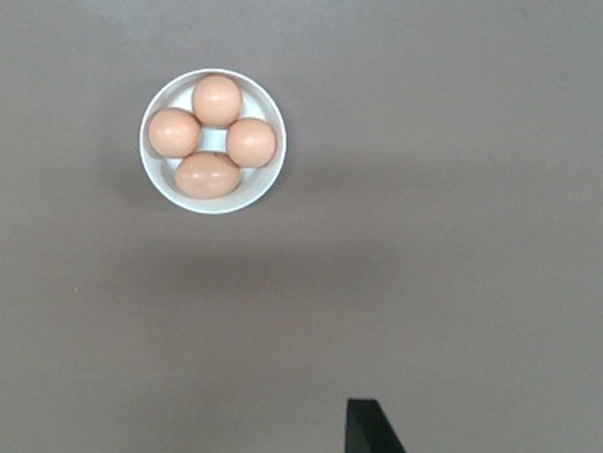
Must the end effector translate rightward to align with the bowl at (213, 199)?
Yes.
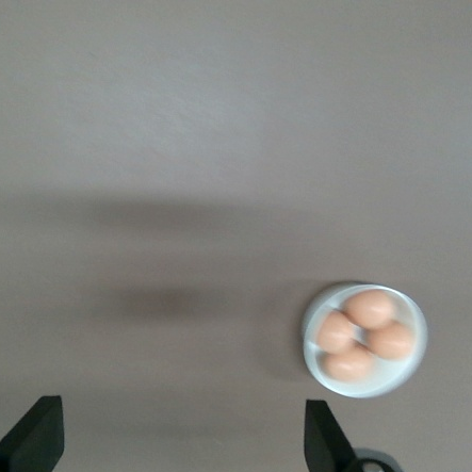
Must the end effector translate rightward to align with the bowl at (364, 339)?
Yes.
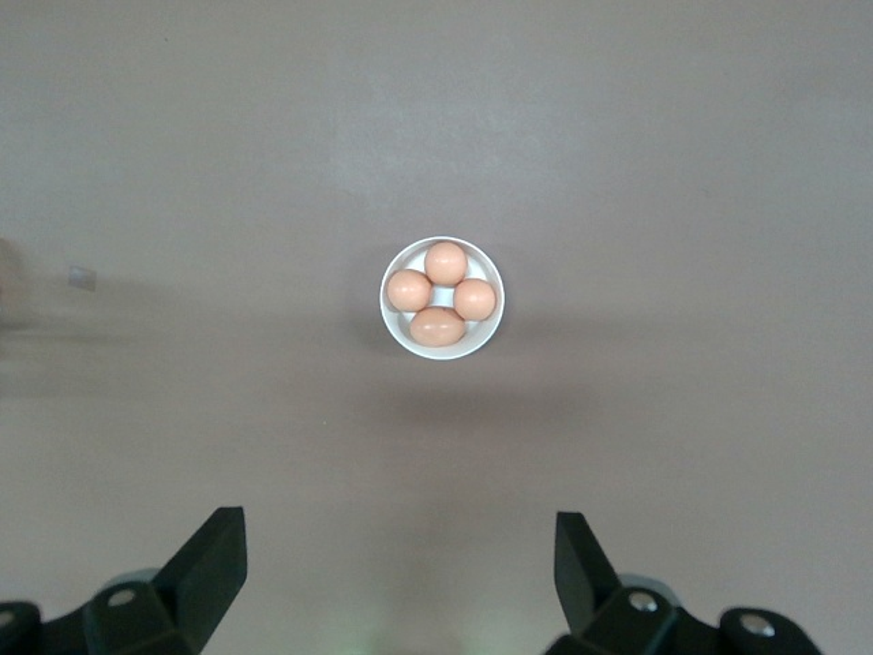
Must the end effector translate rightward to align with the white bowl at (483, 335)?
Yes.
